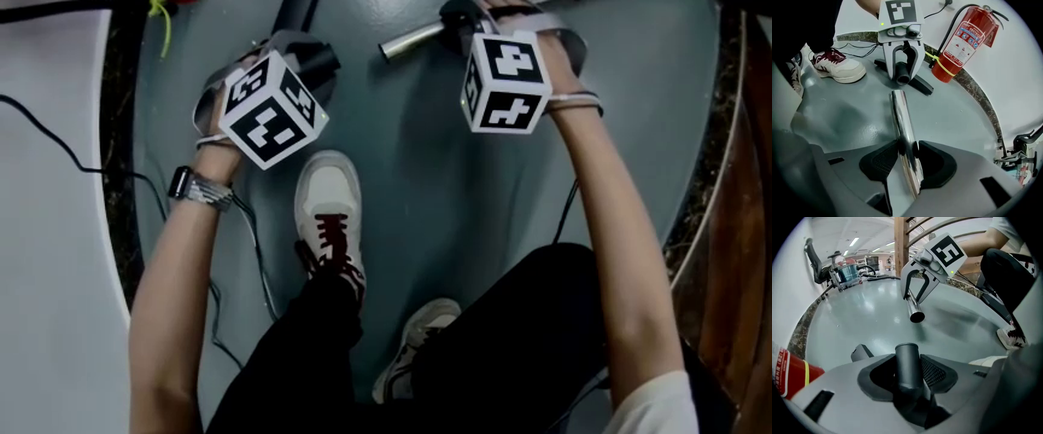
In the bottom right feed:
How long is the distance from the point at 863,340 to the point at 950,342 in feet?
0.848

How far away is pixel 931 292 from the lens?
1.429 feet

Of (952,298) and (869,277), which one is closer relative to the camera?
(952,298)

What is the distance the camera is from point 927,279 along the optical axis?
0.518 feet

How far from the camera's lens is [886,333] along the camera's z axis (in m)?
0.184

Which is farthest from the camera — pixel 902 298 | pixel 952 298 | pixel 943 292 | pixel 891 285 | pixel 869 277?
pixel 869 277

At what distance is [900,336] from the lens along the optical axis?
17.9cm

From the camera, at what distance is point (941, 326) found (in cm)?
20.8

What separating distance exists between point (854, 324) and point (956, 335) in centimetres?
37.2

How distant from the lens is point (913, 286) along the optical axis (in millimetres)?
527

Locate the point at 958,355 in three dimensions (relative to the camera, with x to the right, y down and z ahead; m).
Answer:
(0.140, 0.085, 0.136)

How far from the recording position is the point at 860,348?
0.121m

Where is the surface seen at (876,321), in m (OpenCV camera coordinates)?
(-0.110, -0.012, 0.218)

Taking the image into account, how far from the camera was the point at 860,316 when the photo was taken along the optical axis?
0.234m

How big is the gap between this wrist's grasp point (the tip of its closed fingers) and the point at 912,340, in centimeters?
6.1

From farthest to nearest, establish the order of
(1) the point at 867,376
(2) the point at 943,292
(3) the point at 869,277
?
(3) the point at 869,277 > (2) the point at 943,292 > (1) the point at 867,376

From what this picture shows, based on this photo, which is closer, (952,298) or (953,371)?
(953,371)

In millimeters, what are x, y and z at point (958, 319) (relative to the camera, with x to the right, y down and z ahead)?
(224, -22, 237)

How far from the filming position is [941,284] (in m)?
0.685

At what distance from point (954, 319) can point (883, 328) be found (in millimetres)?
281

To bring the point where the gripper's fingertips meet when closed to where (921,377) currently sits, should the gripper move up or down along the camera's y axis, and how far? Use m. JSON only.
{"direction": "down", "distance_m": 0.022}

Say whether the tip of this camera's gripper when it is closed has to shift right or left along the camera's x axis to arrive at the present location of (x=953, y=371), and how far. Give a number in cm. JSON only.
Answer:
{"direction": "right", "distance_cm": 3.0}

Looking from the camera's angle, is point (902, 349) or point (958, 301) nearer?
point (902, 349)

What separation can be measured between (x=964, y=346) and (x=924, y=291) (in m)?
0.210

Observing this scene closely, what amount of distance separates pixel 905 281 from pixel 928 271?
70 millimetres

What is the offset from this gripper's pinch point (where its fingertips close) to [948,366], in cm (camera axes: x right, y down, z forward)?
(3.1, -1.4, -6.2)

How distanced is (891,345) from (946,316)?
9.67 inches
